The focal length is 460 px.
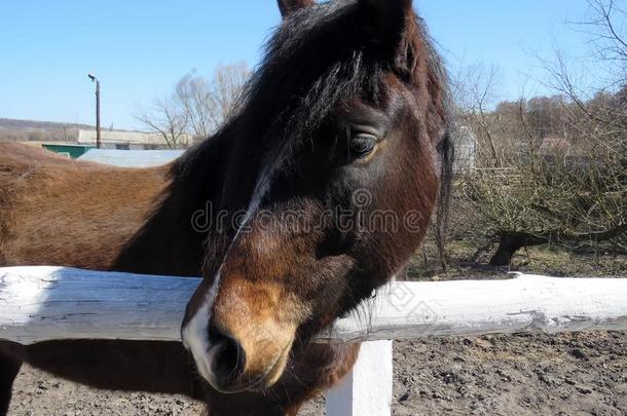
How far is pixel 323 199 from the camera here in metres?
1.48

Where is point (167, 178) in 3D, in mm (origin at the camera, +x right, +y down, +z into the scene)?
(-848, -173, 2637)

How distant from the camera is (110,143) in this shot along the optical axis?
170 feet

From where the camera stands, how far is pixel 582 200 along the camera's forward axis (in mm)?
8562

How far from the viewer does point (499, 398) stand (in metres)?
4.19

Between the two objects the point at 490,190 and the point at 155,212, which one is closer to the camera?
the point at 155,212

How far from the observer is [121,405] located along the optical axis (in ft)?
13.3

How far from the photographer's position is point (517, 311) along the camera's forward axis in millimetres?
1849

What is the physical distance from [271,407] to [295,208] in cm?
113

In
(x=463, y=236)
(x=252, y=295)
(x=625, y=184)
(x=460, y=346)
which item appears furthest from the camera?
(x=463, y=236)

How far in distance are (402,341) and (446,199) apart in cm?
379

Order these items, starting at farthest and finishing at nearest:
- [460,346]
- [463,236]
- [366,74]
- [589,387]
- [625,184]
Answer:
[463,236], [625,184], [460,346], [589,387], [366,74]

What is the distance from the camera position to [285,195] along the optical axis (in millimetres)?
1454

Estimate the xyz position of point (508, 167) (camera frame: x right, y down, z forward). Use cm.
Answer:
(393, -81, 920)

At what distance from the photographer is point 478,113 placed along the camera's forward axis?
9.35 meters

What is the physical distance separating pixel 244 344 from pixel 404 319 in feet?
2.49

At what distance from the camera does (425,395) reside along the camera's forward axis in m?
4.23

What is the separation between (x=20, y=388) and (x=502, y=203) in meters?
8.56

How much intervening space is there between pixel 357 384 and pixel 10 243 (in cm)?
205

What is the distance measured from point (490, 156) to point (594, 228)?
2324mm

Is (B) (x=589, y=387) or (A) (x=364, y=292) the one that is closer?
(A) (x=364, y=292)

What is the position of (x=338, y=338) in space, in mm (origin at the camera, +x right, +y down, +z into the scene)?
(97, 505, 1762)
